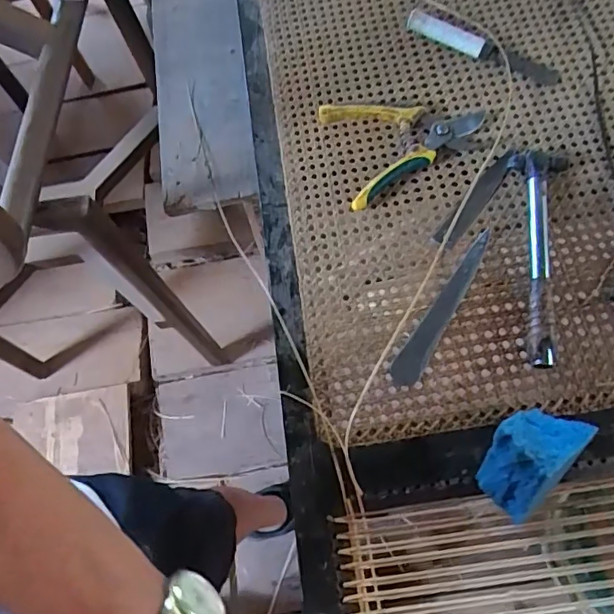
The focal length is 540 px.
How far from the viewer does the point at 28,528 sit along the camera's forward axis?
12.14 inches

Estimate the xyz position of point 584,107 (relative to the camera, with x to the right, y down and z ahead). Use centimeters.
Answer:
(31.7, -22.8, 61.4)

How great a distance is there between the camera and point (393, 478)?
0.484m

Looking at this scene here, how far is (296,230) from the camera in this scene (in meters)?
0.581

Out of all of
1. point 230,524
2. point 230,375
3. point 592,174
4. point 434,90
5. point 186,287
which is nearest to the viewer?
point 592,174

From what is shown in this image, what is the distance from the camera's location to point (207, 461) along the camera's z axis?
128.4 centimetres

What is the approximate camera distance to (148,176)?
1.783 meters

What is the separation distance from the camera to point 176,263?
157.4cm

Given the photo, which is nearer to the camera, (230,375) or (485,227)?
(485,227)

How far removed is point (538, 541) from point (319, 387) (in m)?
0.227

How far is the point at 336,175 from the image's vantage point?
60.9 cm

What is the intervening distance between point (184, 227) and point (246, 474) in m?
0.707

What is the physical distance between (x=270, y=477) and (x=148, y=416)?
36.7cm

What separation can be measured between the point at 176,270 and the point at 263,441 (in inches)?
23.24

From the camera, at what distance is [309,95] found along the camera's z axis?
0.655 meters

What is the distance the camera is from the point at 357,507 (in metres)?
0.477

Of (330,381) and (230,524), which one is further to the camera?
(230,524)

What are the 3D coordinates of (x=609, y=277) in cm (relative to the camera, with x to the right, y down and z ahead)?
(30.1, -2.9, 53.5)

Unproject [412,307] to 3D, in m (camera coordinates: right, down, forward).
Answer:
(0.106, 0.000, 0.541)

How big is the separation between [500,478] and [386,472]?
0.319 ft

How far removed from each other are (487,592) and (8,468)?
1.193ft

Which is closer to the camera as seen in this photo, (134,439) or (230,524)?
(230,524)

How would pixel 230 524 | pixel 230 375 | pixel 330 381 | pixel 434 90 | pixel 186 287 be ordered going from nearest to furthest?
pixel 330 381 < pixel 434 90 < pixel 230 524 < pixel 230 375 < pixel 186 287
